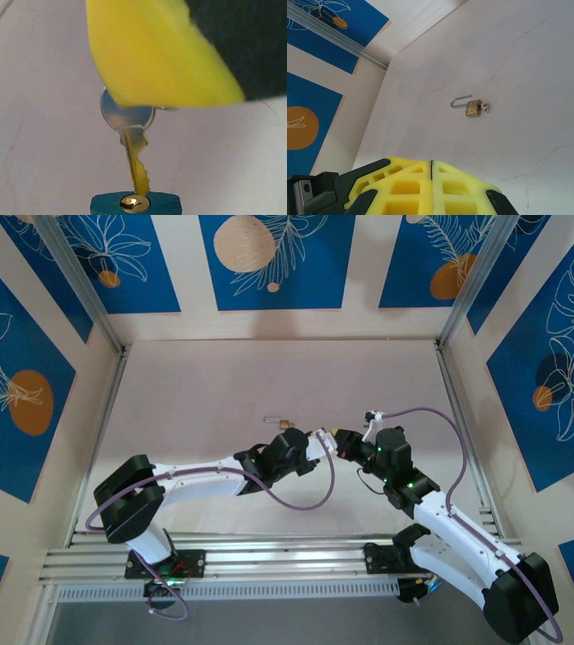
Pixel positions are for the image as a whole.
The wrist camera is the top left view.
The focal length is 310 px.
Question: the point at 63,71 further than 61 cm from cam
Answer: Nope.

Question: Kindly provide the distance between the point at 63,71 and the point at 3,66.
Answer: Approximately 12.7 cm.

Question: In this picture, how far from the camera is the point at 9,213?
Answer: Approximately 30.8 cm.

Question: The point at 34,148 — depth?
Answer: Approximately 34.1 cm.

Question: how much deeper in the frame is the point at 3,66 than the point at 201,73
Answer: Approximately 41.7 cm.

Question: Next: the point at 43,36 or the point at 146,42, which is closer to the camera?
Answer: The point at 146,42.

